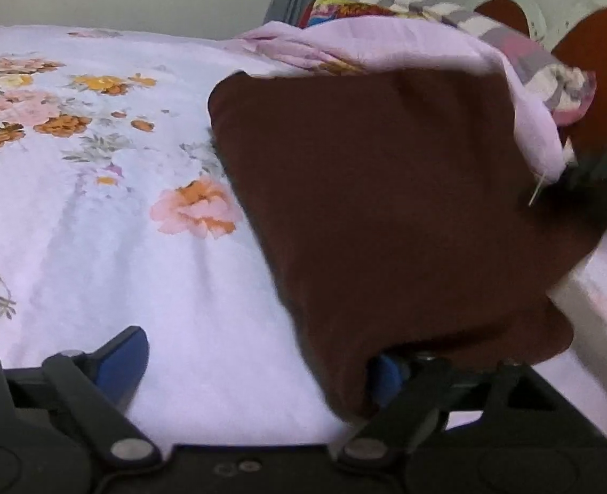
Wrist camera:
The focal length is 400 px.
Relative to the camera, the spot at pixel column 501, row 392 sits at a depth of 0.079 meters.
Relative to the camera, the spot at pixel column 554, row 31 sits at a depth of 0.878 meters.
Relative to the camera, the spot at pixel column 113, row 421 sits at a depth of 0.063 meters.
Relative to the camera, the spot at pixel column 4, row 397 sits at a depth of 0.061 meters.
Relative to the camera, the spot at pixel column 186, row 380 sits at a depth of 0.132 meters.
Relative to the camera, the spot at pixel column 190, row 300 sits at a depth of 0.166 meters.
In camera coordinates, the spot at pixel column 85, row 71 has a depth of 0.393 meters.
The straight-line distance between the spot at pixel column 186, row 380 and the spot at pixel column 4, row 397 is 0.076 meters.
